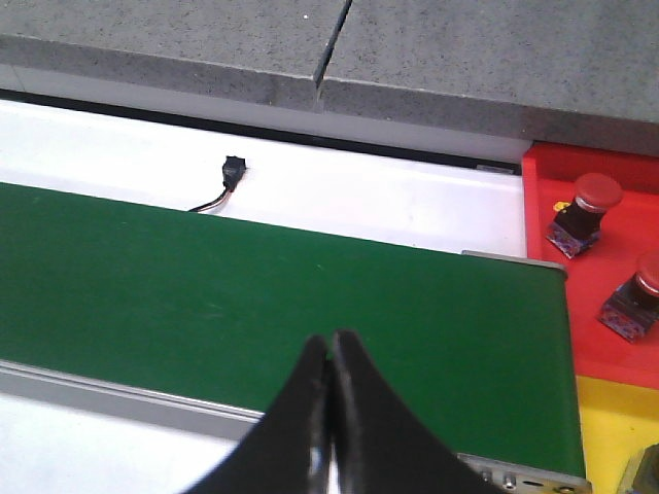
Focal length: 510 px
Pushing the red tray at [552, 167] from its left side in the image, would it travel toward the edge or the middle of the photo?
the edge
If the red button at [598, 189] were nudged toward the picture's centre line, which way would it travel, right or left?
left
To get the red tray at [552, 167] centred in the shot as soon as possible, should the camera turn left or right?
right
